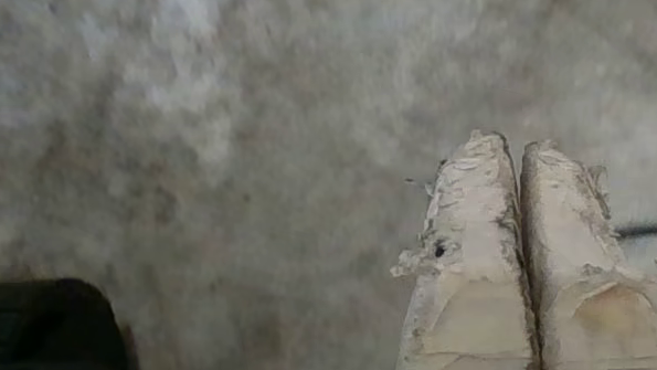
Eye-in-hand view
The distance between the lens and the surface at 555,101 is 451 mm.
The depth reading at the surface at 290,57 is 488 mm.
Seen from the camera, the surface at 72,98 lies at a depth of 531 mm.
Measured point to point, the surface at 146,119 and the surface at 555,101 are 281 mm apart.
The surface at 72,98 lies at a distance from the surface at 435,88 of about 253 mm.
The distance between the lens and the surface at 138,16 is 508 mm.
